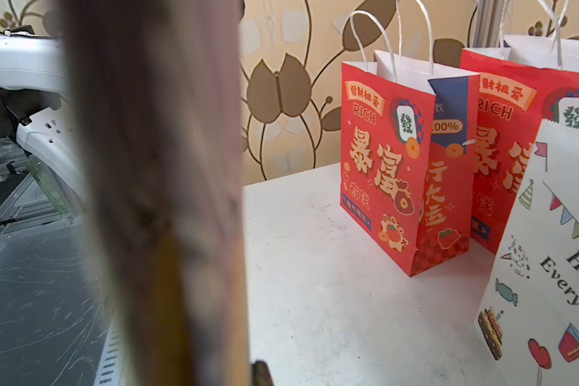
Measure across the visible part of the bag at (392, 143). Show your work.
Physical size ≈ 20.4 cm
Edge pixels: (341, 140), (470, 148)
Size in pixels = √((470 - 341)² + (148 - 140)²) = 129 px
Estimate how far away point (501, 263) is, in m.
0.347
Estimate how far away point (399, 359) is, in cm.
41.0
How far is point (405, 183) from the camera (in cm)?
45.8
